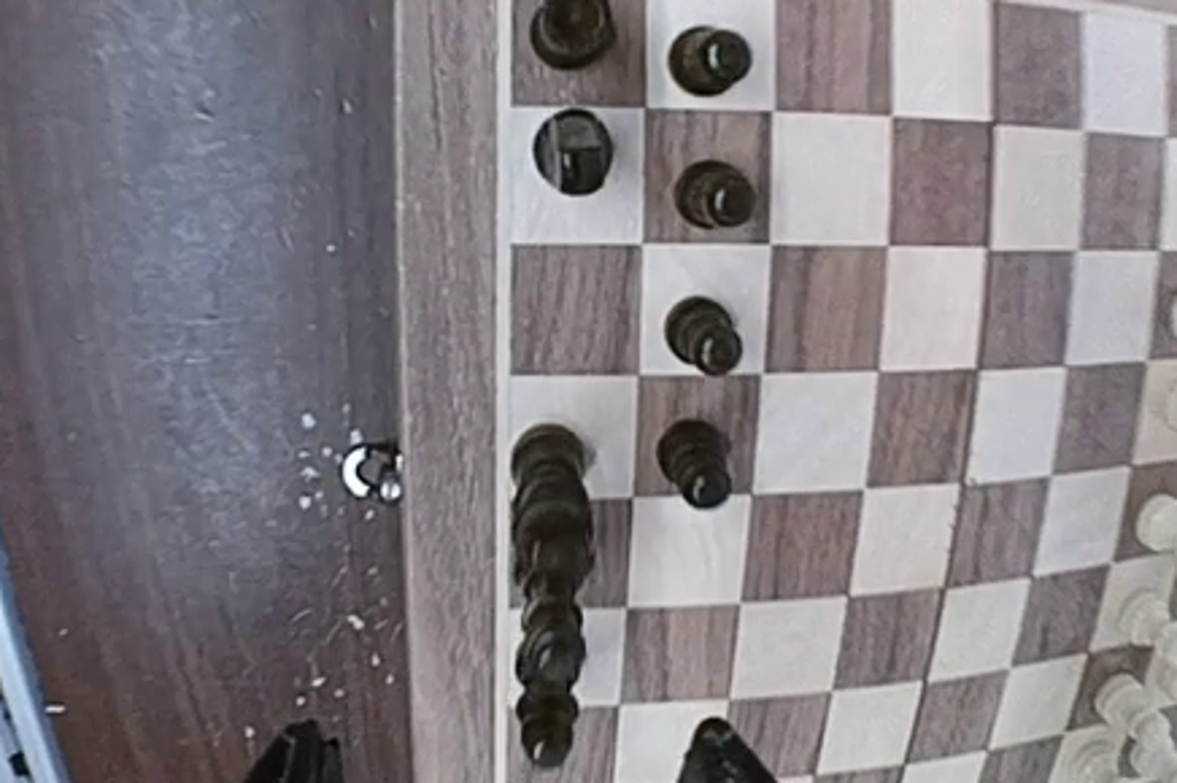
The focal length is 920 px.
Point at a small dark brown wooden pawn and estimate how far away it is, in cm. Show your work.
Location: (703, 336)
Opposite edges: (681, 360), (727, 314)
Span in pixels = √((727 − 681)² + (360 − 314)²) = 65 px
Physical span ≈ 1.4 cm
Depth = focal length × physical span ÷ span in pixels = 920 × 1.4 ÷ 65 = 19.8 cm
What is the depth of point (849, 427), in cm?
21.1
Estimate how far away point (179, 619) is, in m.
0.249
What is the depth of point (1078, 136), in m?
0.199
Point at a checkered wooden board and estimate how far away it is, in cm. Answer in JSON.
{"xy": [973, 152], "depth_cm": 20.0}
